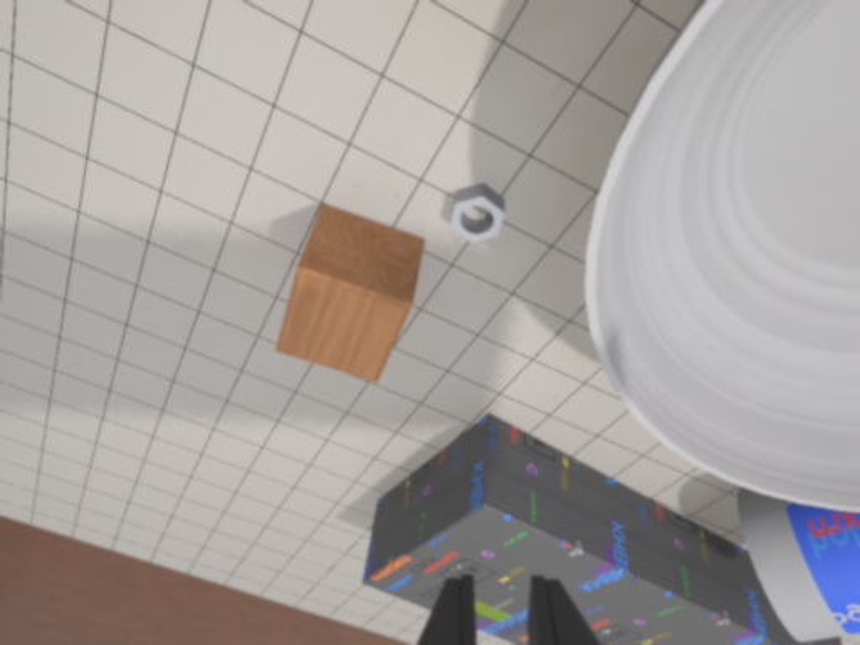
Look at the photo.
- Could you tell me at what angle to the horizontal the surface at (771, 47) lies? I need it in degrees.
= 41
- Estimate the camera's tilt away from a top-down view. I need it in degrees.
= 44
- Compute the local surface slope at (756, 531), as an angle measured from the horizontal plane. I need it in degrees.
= 84
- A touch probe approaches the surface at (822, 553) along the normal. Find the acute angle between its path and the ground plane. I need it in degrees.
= 30
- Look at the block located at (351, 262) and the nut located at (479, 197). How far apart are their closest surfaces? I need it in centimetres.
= 1.1
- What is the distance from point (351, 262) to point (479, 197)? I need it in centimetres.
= 3.6
